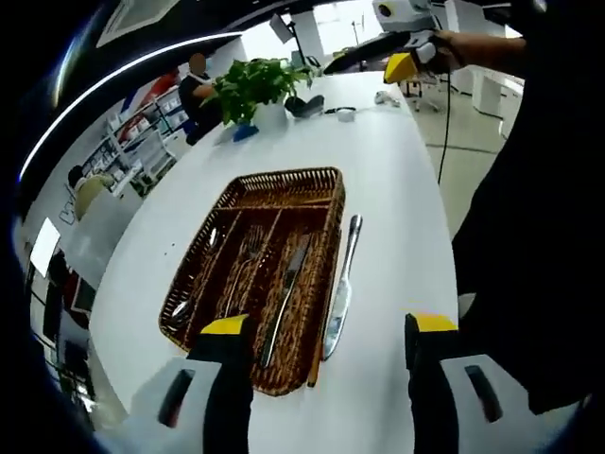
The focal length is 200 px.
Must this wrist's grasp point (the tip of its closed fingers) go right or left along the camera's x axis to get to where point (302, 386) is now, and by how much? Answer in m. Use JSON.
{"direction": "left", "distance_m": 0.020}

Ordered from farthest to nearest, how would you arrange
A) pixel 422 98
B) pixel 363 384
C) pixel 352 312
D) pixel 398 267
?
pixel 422 98 → pixel 398 267 → pixel 352 312 → pixel 363 384

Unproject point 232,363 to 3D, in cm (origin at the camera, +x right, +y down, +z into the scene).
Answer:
(-3.6, 5.3, 6.2)

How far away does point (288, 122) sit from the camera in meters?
0.710

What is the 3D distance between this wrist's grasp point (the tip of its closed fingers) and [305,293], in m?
0.143

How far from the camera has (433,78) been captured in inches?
72.16

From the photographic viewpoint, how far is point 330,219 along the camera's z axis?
278 millimetres

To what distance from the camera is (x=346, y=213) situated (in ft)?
1.123

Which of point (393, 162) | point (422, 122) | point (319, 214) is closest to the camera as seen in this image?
point (319, 214)

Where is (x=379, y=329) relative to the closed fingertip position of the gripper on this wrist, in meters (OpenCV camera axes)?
(0.074, 0.068, 0.093)

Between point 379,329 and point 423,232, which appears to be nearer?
point 379,329

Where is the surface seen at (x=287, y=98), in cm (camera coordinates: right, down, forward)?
(-14.0, -55.5, 68.3)

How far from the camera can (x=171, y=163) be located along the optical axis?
1973 millimetres

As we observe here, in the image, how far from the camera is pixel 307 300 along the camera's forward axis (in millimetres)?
209

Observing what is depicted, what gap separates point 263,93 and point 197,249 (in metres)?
0.566

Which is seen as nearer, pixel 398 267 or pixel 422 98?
pixel 398 267

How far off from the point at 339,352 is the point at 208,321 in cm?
20.2

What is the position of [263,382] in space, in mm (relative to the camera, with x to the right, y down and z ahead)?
(-74, 189, 191)

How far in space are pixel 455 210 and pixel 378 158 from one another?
3.437 ft

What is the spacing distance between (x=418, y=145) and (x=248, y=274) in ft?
1.591

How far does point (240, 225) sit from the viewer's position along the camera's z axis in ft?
1.103

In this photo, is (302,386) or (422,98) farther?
(422,98)

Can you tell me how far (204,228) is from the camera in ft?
1.123

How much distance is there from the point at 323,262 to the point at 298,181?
20.3cm

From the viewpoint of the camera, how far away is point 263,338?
23.2cm

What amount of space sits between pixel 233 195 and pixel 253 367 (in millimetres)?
353

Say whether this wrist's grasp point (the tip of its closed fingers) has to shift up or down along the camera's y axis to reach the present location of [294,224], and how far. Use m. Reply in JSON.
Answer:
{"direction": "up", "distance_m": 0.064}
